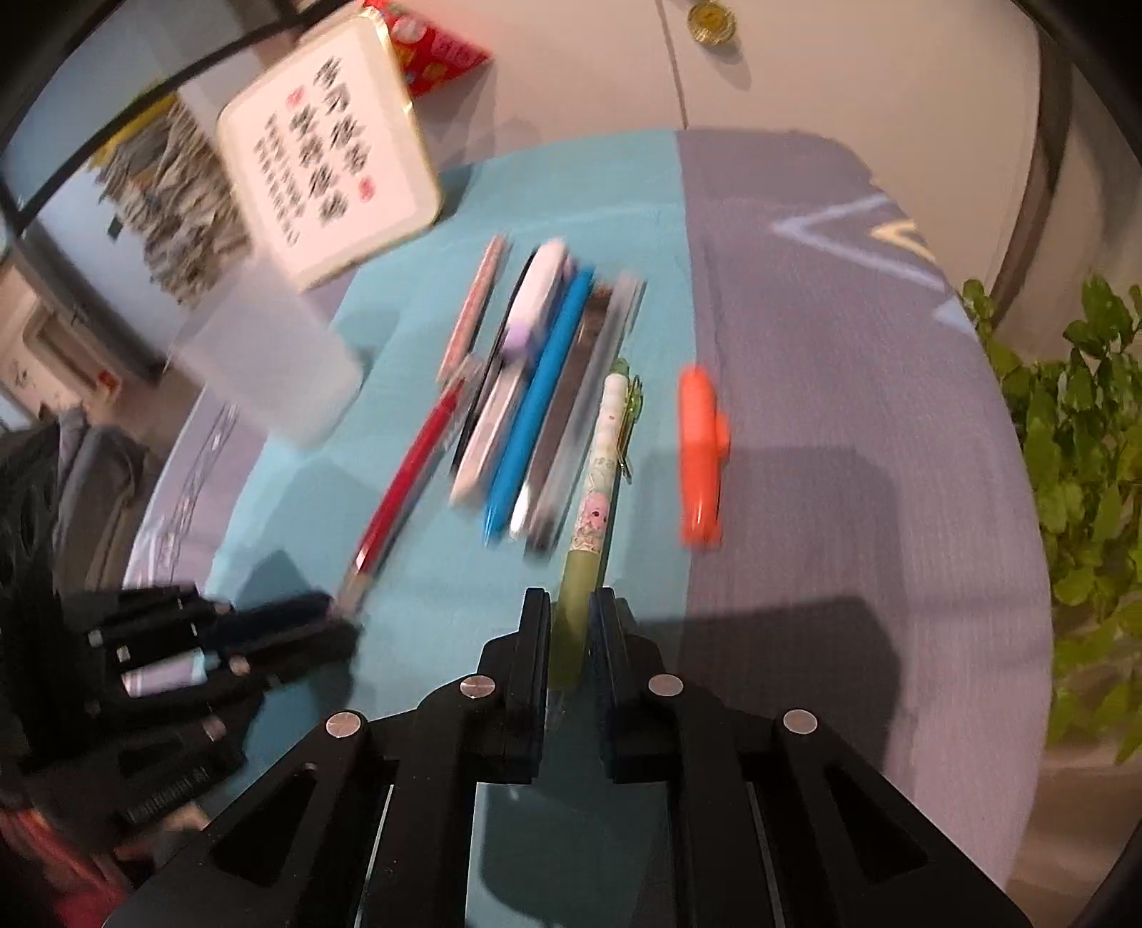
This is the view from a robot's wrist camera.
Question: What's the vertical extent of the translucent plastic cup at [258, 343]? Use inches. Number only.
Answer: 3.8

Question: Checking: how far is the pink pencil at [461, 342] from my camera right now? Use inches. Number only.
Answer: 8.2

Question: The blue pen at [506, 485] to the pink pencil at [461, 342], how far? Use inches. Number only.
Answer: 3.7

